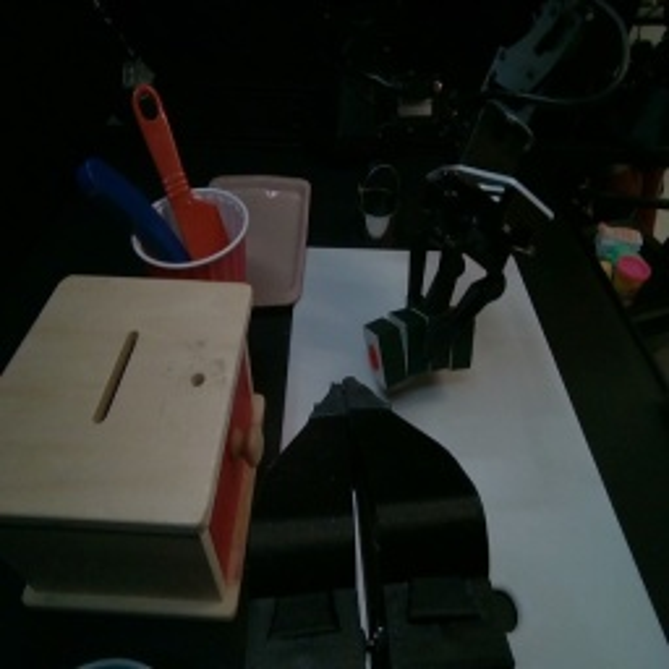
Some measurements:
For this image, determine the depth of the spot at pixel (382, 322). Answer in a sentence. The spot at pixel (382, 322) sits 0.346 m from the camera.
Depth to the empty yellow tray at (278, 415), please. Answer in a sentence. No empty yellow tray in view, so I can't say.
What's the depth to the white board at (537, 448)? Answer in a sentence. The depth of the white board at (537, 448) is 0.345 m.
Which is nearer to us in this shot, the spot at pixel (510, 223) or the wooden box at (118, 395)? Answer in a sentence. Comparing how far the spot at pixel (510, 223) and the wooden box at (118, 395) are from the camera, the nearer is the wooden box at (118, 395).
